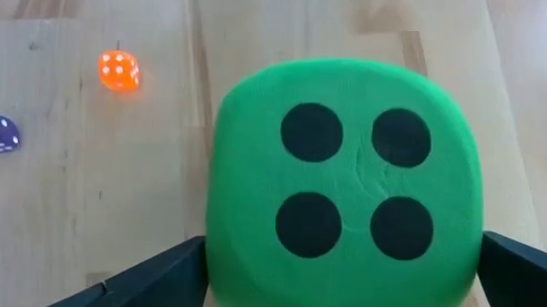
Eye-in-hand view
- Give the up/down error between the gripper's forward axis and the green die, measured in the wrist camera view.
- Up: 14 millimeters
- How far should you strafe to line up with the green die?
- Left: 4 millimeters
- Could you estimate how far the green die is from the camera?
- 95 millimeters
